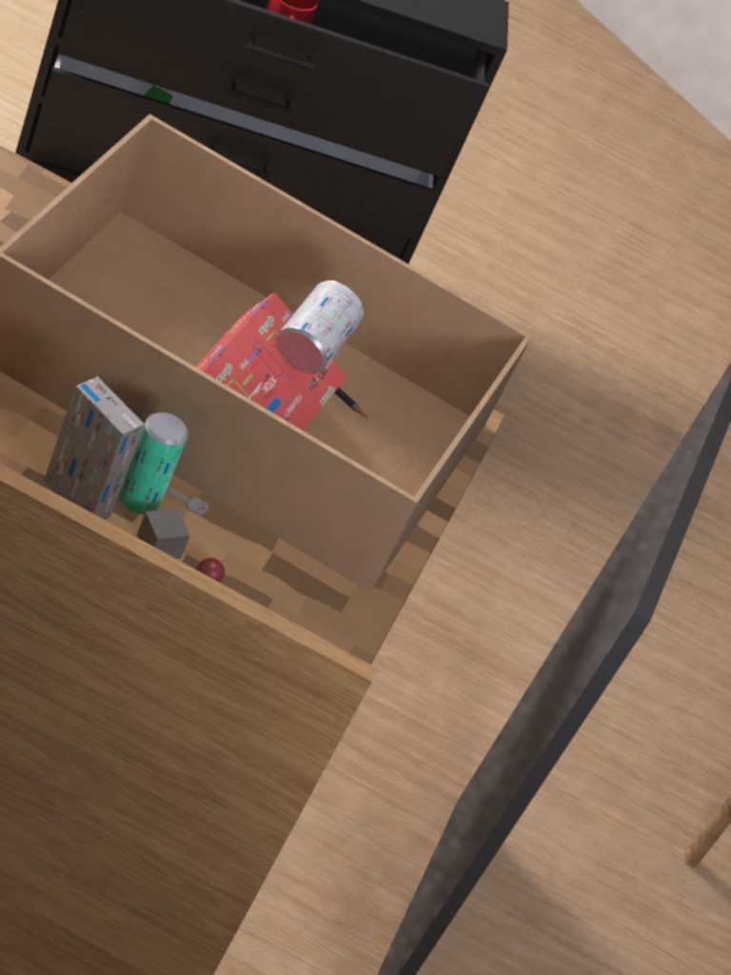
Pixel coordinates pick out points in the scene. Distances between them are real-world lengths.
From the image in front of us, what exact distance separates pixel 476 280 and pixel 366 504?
194.9 centimetres

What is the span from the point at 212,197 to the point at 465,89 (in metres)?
0.947

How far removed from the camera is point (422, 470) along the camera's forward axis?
2.884 meters

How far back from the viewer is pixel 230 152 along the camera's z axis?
12.919 ft

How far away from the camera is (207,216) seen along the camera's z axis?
117.50 inches

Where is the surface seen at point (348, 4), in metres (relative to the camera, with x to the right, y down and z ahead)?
(-0.029, -0.846, 3.793)

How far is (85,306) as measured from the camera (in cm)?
263.0

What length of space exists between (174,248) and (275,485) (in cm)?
51.4

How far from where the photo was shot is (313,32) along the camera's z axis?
3716mm

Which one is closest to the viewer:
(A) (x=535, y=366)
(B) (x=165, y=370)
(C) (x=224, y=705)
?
(C) (x=224, y=705)

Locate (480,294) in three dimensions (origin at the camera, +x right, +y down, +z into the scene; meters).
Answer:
(0.237, -0.398, 4.476)

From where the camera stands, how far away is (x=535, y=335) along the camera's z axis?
444.4 centimetres

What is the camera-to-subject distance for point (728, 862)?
3642mm

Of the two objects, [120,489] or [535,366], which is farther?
[535,366]

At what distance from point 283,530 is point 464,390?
403mm

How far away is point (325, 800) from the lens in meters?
3.448

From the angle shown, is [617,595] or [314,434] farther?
[314,434]

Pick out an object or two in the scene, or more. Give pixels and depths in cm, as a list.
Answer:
- can (320,327): 275.5 cm
- box (93,448): 255.5 cm
